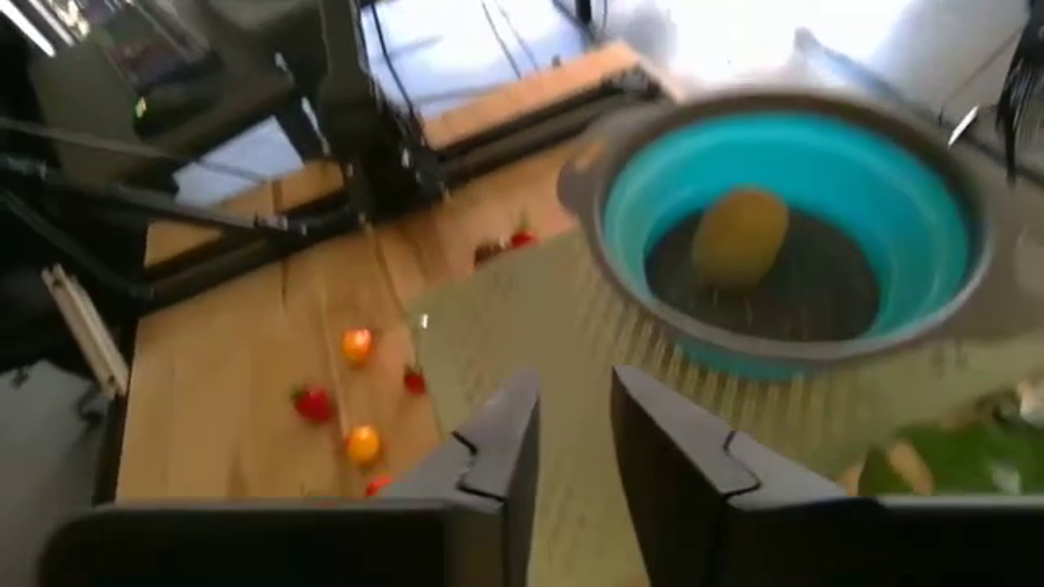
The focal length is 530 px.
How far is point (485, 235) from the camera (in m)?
0.629
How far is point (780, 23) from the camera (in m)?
2.286
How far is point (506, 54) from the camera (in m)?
2.504
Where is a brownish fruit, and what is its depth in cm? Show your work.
Pixel: (739, 237)
Endpoints: (716, 286), (761, 190)
Span in pixels = √((761 - 716)² + (286 - 190)²) = 106 px
True span ≈ 6.3 cm
Distance from the camera = focal length · true span / span in pixels = 530 · 6.3 / 106 = 31.5 cm
